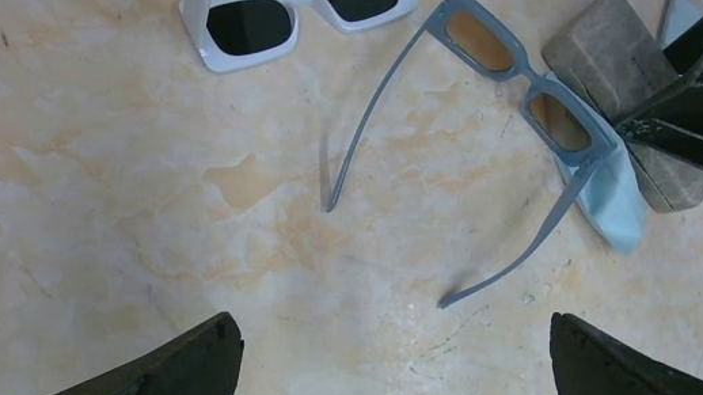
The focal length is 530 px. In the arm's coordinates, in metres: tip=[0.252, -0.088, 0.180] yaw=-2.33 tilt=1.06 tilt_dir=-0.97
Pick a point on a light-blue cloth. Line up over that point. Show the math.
Light-blue cloth: pixel (610, 198)
Going straight down, the gripper lands at: (298, 336)
Error right in the picture ≈ 0.215 m
Error up in the picture ≈ 0.096 m
Picture right, in the arm's axes = (cos(yaw), sin(yaw)) = (cos(-2.33), sin(-2.33)) = (-0.688, -0.725)
Picture up, in the arm's axes = (-sin(yaw), cos(yaw)) = (0.725, -0.688)
Move = error right × picture right + error up × picture up = 0.215 × (-0.688, -0.725) + 0.096 × (0.725, -0.688) = (-0.078, -0.222) m
Target = tip + move = (0.252, -0.088) + (-0.078, -0.222) = (0.174, -0.310) m
Length of the move = √((-0.078)² + (-0.222)²) = 0.235 m
Lined up before the move (within 0.02 m)? 0.235 ≥ 0.02, so no
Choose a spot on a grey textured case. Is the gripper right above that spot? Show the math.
Grey textured case: pixel (604, 54)
Going straight down, the gripper lands at: (298, 336)
Error right in the picture ≈ 0.197 m
Error up in the picture ≈ 0.190 m
Picture right, in the arm's axes = (cos(yaw), sin(yaw)) = (cos(-2.33), sin(-2.33)) = (-0.688, -0.725)
Picture up, in the arm's axes = (-sin(yaw), cos(yaw)) = (0.725, -0.688)
Move = error right × picture right + error up × picture up = 0.197 × (-0.688, -0.725) + 0.190 × (0.725, -0.688) = (0.002, -0.274) m
Target = tip + move = (0.252, -0.088) + (0.002, -0.274) = (0.254, -0.362) m
Length of the move = √(0.002² + (-0.274)²) = 0.274 m
Lined up (within 0.02 m)? 0.274 ≥ 0.02, so no
